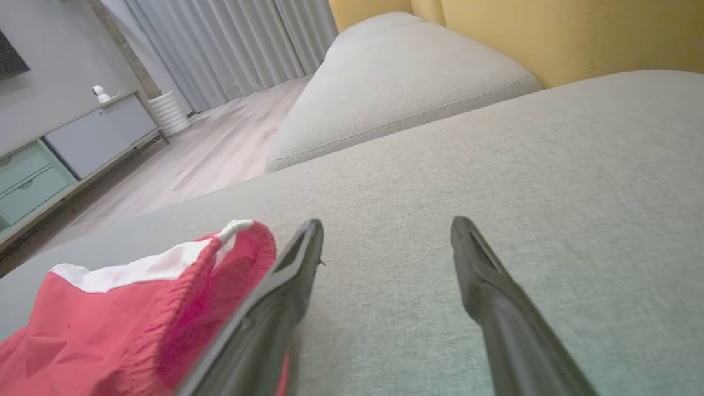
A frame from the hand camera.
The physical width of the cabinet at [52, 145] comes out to 0.3 m.
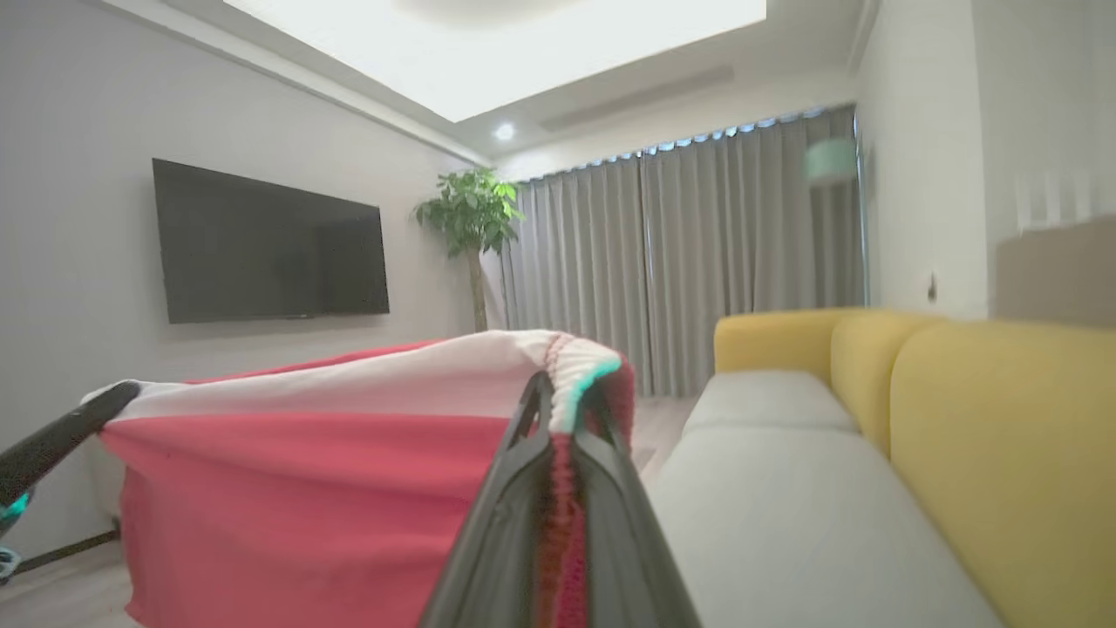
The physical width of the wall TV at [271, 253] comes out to 0.7 m.
